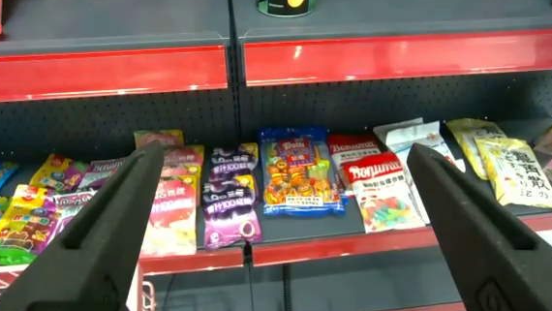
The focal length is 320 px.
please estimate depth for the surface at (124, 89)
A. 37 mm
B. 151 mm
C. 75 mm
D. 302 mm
D. 302 mm
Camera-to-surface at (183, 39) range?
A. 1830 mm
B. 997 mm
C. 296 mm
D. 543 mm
C. 296 mm
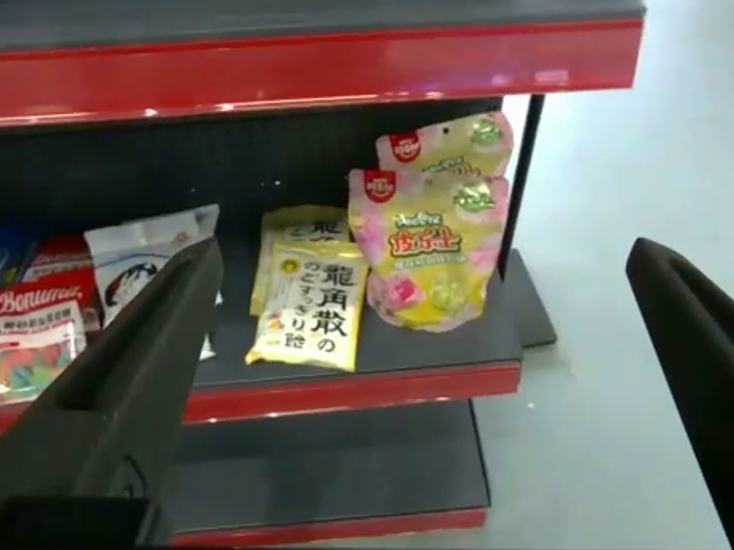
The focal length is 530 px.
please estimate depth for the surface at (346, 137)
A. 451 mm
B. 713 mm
B. 713 mm
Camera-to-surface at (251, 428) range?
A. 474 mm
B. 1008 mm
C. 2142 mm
B. 1008 mm
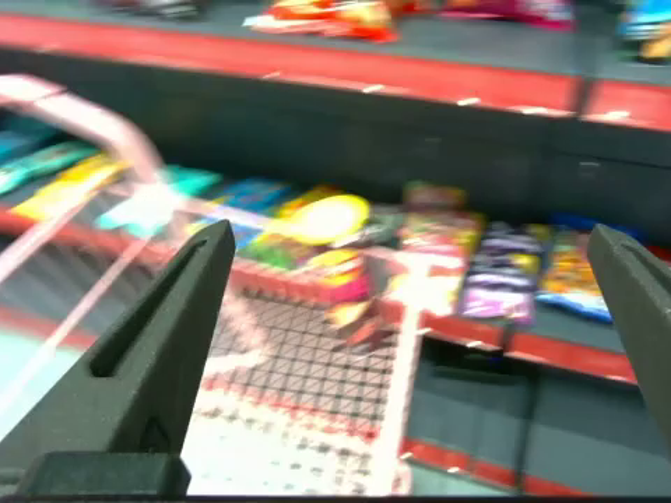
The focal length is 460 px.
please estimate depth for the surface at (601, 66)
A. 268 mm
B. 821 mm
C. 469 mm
C. 469 mm
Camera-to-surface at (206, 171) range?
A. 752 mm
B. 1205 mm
B. 1205 mm
